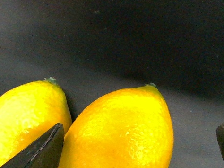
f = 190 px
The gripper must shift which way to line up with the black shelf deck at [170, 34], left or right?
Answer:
right
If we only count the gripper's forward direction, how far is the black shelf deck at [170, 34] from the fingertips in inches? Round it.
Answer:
roughly 3 in
